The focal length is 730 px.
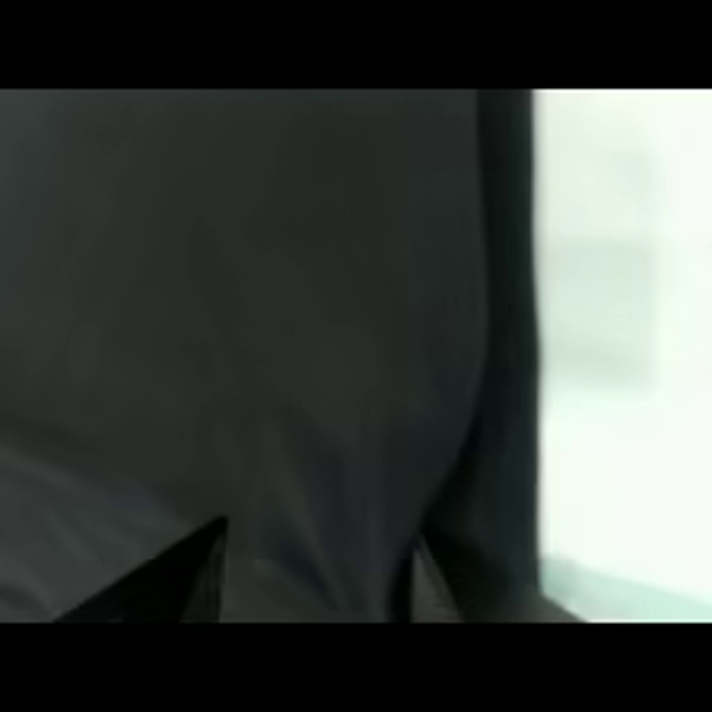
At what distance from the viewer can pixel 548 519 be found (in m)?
0.188

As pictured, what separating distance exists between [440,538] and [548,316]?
0.059 metres

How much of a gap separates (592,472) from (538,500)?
0.059ft

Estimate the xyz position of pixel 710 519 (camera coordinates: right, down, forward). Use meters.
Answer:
(0.090, 0.028, 0.164)

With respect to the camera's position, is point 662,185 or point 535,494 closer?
point 662,185

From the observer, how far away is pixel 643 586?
7.10 inches

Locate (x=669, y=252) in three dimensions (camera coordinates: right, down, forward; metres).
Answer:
(0.069, -0.027, 0.140)

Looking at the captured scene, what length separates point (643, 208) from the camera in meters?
0.139

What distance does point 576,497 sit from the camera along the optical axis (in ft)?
0.591

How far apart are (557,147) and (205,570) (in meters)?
0.116

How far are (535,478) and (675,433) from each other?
1.43 inches

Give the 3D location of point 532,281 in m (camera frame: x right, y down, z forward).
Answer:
(0.049, -0.025, 0.160)

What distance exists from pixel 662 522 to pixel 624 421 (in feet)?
0.089

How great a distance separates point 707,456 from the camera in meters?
0.157

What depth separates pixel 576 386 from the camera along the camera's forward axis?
0.546ft

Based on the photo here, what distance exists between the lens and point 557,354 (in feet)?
0.542

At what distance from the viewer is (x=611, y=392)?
0.163 meters

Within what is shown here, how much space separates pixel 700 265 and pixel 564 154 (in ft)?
0.110

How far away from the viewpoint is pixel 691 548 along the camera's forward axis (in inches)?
6.61
